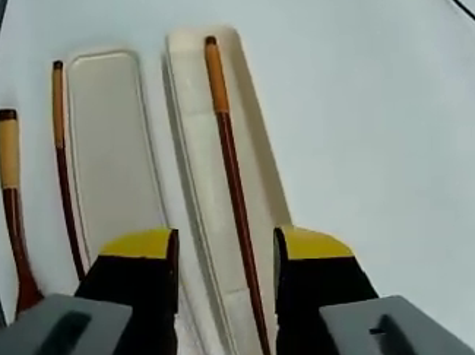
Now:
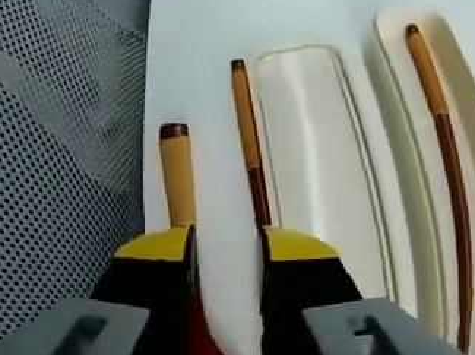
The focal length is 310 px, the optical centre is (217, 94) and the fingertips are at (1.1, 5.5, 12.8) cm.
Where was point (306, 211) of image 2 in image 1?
[100, 192]
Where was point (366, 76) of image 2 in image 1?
[160, 81]
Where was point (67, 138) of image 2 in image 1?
out of view
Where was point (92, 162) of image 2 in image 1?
out of view
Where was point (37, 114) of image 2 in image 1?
out of view
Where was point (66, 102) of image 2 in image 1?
out of view
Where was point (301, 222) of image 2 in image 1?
[96, 201]
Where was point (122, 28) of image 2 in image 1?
out of view
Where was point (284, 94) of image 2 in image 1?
[91, 92]
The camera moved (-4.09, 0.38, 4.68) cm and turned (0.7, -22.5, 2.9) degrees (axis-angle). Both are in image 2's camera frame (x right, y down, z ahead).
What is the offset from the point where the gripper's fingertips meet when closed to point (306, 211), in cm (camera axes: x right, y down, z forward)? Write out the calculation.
In image 1: (100, 192)
Lens distortion: too large to triangulate
Depth ≈ 13.8 cm
Right of the camera ≈ 4.3 cm
Down from the camera ≈ 5.6 cm
From the fingertips = (right, down, depth) − fingertips = (4.3, 5.6, 13.8) − (1.1, 5.5, 12.8) = (3.2, 0.1, 1.0) cm
Between the fingers? maybe
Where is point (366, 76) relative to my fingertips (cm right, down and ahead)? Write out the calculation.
In image 1: (160, 81)
Lens distortion: too large to triangulate
Depth ≈ 16.5 cm
Right of the camera ≈ 8.6 cm
Down from the camera ≈ -1.0 cm
From the fingertips = (right, down, depth) − fingertips = (8.6, -1.0, 16.5) − (1.1, 5.5, 12.8) = (7.5, -6.5, 3.7) cm
Between the fingers? no
